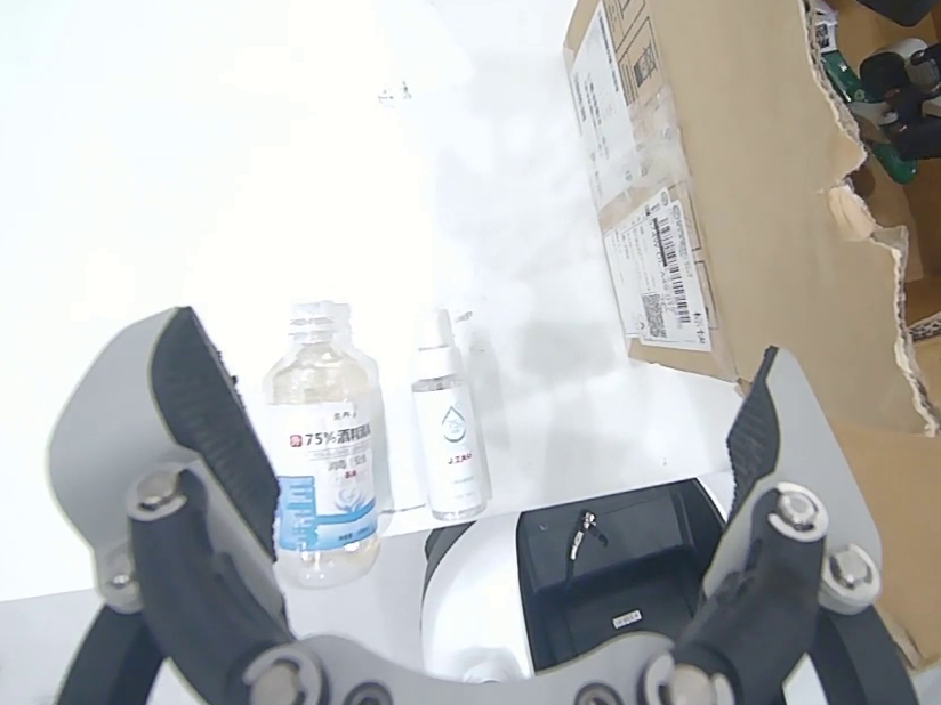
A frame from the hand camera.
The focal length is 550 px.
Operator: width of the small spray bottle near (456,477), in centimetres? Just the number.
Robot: 3.8
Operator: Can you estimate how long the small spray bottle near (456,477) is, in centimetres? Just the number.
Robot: 14.4
